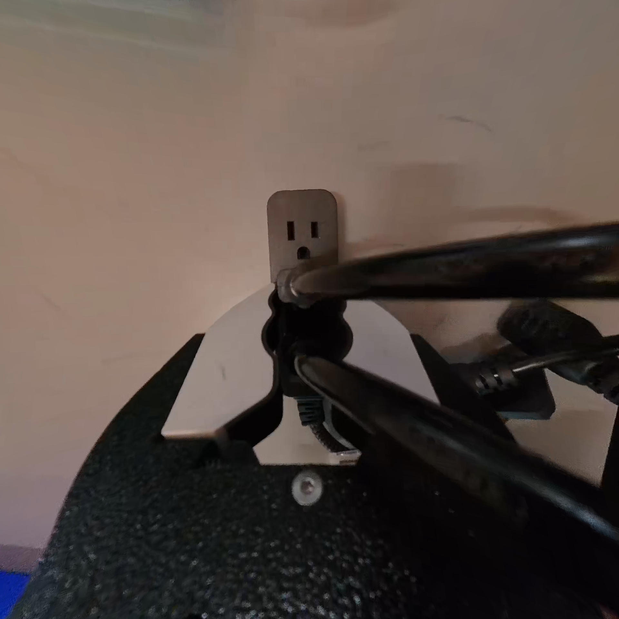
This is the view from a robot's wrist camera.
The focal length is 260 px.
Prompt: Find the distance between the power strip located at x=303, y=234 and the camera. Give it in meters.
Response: 0.14 m

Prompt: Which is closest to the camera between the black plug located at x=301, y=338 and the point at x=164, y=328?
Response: the black plug located at x=301, y=338

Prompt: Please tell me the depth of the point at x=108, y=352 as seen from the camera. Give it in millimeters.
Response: 182 mm

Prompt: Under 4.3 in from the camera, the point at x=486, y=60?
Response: no

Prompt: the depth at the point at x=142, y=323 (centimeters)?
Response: 18 cm

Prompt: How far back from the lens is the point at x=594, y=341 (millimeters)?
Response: 126 mm

